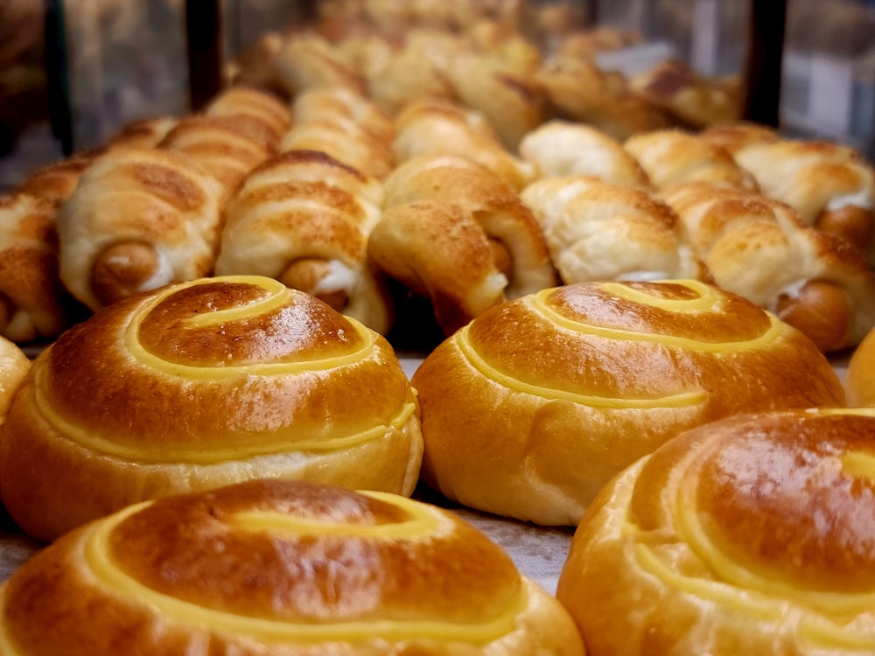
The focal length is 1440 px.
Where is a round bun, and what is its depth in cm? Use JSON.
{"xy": [598, 388], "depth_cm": 36.2}
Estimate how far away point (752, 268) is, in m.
0.492
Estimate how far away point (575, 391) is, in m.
0.364
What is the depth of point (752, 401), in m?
0.367
